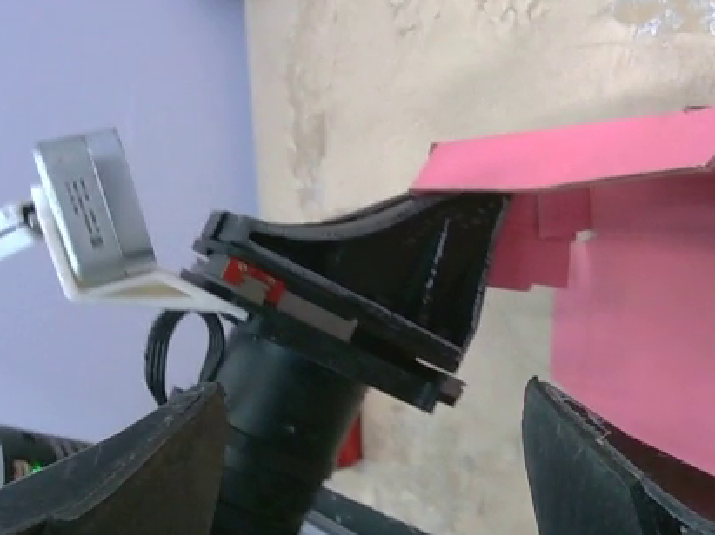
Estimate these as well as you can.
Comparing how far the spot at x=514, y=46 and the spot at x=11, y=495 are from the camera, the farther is the spot at x=514, y=46.
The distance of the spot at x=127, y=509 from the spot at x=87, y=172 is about 129 mm.
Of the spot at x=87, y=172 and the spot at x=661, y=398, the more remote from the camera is the spot at x=661, y=398.
